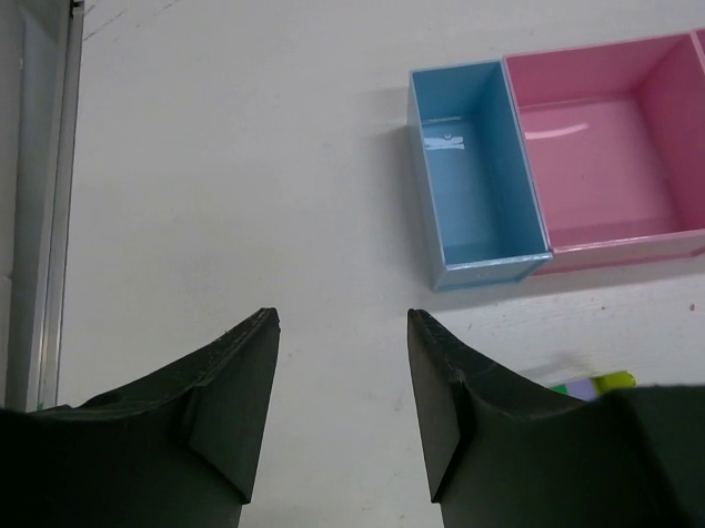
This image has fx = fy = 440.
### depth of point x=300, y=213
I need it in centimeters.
39.3 centimeters

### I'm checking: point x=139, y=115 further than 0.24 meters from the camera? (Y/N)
Y

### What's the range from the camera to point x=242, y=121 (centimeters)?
42.5 centimeters

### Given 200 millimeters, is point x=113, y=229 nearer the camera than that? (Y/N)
N

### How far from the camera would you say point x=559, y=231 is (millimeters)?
370 millimeters

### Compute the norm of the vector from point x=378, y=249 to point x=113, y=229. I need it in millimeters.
244 millimeters

